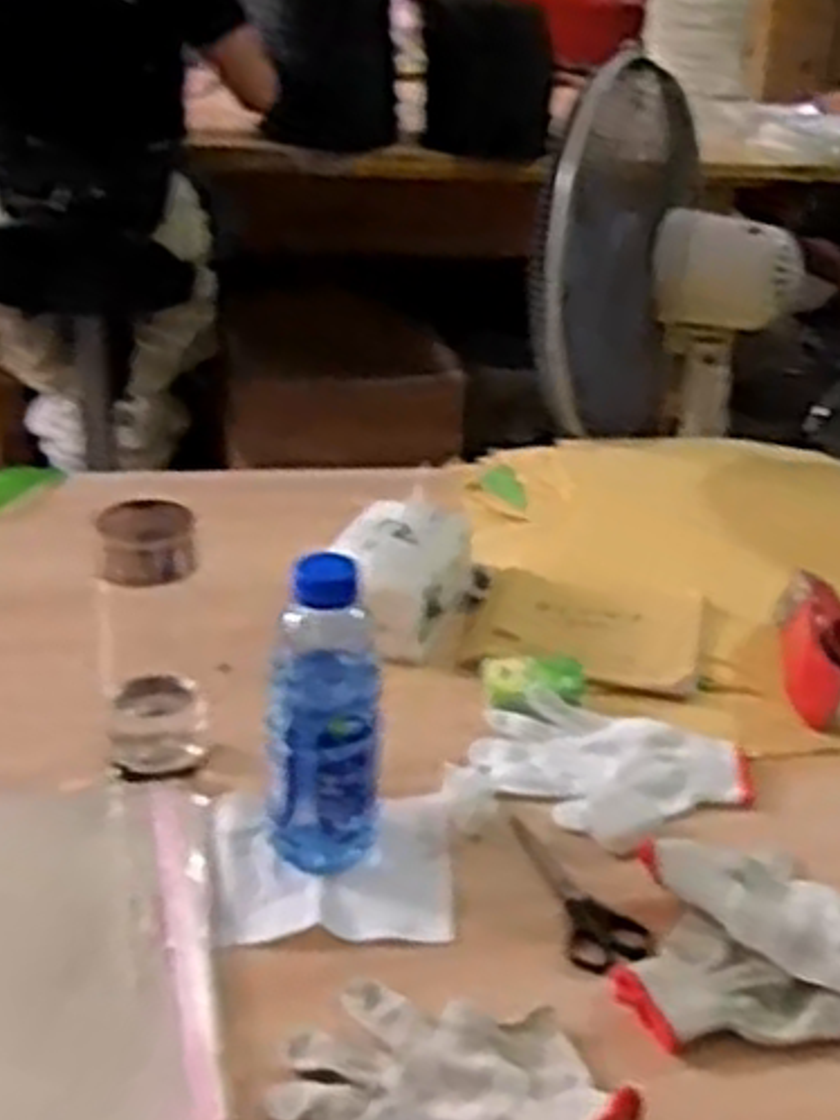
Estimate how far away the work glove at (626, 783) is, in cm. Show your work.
Endpoints: (484, 720), (751, 801)
True size ≈ 19.7 cm
Size in pixels = sqrt((751 - 484)^2 + (801 - 720)^2) = 279 px
Focal length ≈ 1390 px
Depth = focal length * true size / size in pixels = 1390 * 19.7 / 279 = 98.1 cm
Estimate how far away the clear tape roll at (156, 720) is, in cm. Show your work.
Endpoints: (156, 674), (156, 779)
True size ≈ 7.2 cm
Size in pixels = 779 - 674 = 105 px
Depth = focal length * true size / size in pixels = 1390 * 7.2 / 105 = 95.3 cm
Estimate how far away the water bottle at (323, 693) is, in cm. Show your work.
Endpoints: (325, 550), (323, 876)
True size ≈ 20.1 cm
Size in pixels = sqrt((325 - 323)^2 + (876 - 550)^2) = 326 px
Depth = focal length * true size / size in pixels = 1390 * 20.1 / 326 = 85.7 cm
